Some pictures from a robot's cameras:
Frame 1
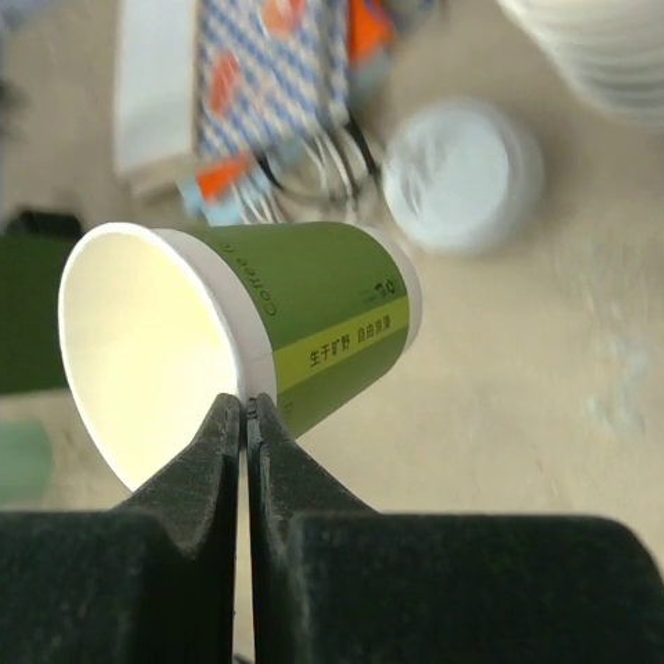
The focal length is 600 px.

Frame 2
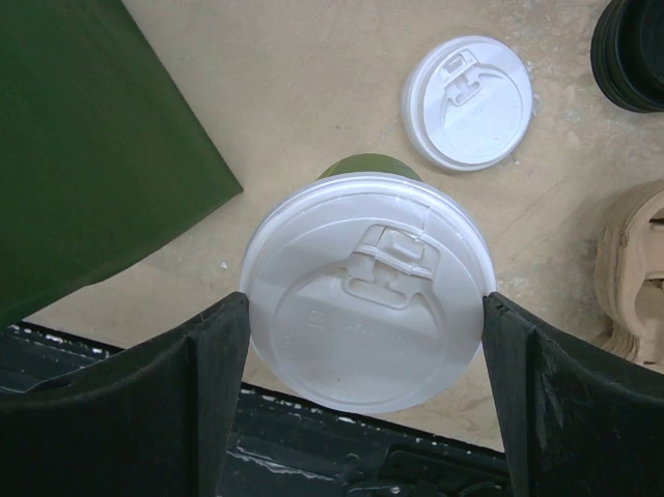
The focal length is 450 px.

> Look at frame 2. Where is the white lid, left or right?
Right.
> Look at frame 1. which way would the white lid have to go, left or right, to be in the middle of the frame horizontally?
Left.
